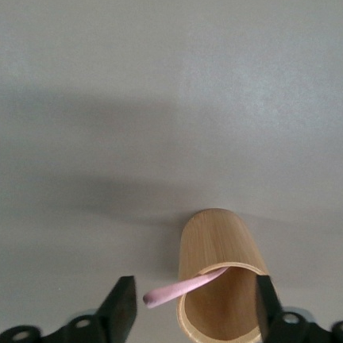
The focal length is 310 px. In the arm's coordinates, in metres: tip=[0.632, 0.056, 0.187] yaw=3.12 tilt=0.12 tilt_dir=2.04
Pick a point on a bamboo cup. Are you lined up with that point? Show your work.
Bamboo cup: pixel (218, 291)
Spot straight below the gripper: (195, 195)
Error right in the picture ≈ 0.022 m
Error up in the picture ≈ -0.092 m
Picture right, in the arm's axes = (cos(yaw), sin(yaw)) = (cos(3.12), sin(3.12)) = (-1.000, 0.022)
Picture up, in the arm's axes = (-sin(yaw), cos(yaw)) = (-0.022, -1.000)
Move = error right · picture right + error up · picture up = 0.022 · (-1.000, 0.022) + (-0.092) · (-0.022, -1.000) = (-0.020, 0.092) m
Goal = tip + move = (0.632, 0.056) + (-0.020, 0.092) = (0.612, 0.148) m
Length of the move = √((-0.020)² + 0.092²) = 0.094 m
Lined up (within 0.02 m)? 0.094 ≥ 0.02, so no
